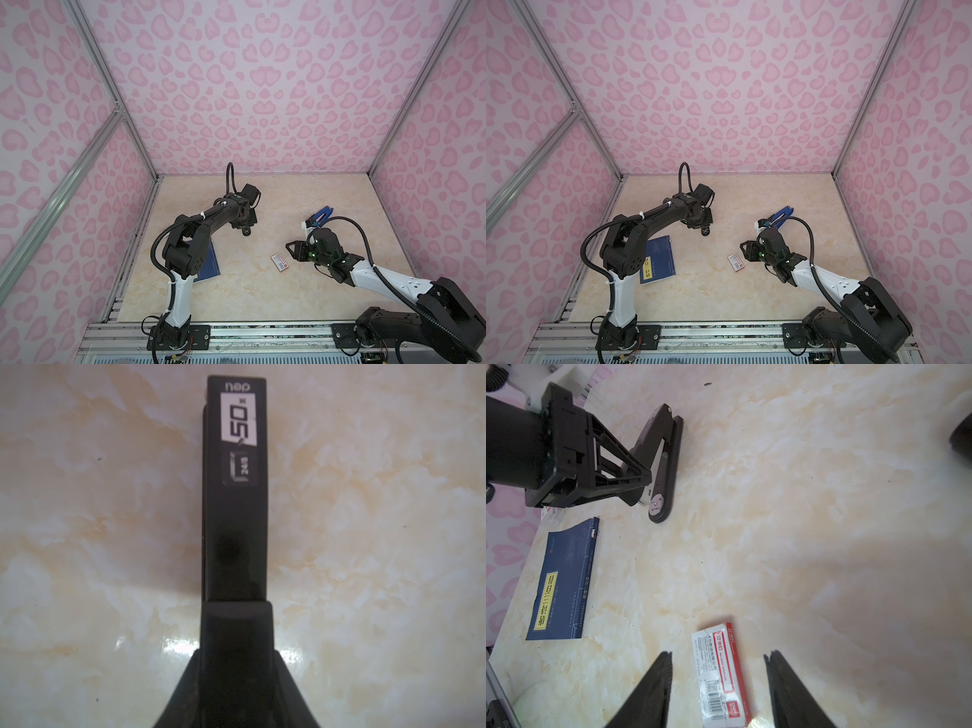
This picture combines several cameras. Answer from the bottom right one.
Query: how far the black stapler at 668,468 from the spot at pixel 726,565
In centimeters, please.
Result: ~15.8 centimeters
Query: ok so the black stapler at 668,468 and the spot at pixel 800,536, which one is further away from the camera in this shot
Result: The black stapler at 668,468
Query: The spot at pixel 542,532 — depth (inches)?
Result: ~18.7 inches
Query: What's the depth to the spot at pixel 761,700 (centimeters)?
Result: ~15.8 centimeters
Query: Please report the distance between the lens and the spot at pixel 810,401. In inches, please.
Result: ~8.1 inches
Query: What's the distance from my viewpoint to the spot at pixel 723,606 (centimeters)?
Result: ~19.3 centimeters
